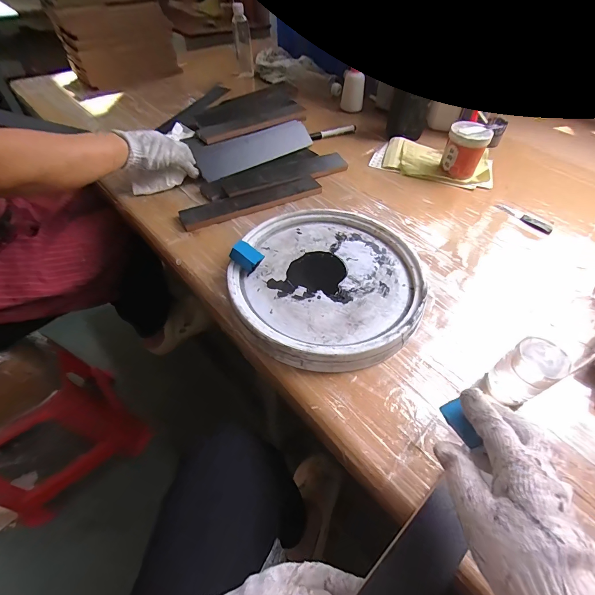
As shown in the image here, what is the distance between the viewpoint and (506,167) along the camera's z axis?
2.539ft

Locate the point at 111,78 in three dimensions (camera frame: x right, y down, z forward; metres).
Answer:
(-0.563, -0.665, 1.012)

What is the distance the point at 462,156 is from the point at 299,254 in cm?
46.3

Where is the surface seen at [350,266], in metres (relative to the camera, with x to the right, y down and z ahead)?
(0.085, -0.049, 0.514)

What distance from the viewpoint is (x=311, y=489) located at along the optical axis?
762 mm

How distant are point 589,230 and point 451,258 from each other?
32.6cm

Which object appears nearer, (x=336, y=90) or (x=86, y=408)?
(x=336, y=90)

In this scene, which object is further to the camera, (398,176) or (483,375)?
(398,176)

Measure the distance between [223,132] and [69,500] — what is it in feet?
3.888

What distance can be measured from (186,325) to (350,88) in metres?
0.866

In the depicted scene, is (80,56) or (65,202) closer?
(65,202)

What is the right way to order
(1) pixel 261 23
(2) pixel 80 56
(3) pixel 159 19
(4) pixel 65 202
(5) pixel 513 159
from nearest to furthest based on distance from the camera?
1. (4) pixel 65 202
2. (5) pixel 513 159
3. (2) pixel 80 56
4. (3) pixel 159 19
5. (1) pixel 261 23

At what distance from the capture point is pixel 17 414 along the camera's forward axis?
0.743m

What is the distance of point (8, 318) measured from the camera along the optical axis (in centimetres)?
59.8

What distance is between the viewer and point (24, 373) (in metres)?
0.700

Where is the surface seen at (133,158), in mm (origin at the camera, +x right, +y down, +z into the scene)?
(-295, -251, 597)

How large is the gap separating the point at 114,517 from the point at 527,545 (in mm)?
1275

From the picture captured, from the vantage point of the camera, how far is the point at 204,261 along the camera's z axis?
0.536 metres

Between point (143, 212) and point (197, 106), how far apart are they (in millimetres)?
428

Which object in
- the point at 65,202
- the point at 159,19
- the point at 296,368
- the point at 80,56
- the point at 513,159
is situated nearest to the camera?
the point at 296,368

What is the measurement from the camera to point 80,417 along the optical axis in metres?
1.167

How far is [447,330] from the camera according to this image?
18.35 inches

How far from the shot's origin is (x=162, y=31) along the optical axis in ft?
3.436
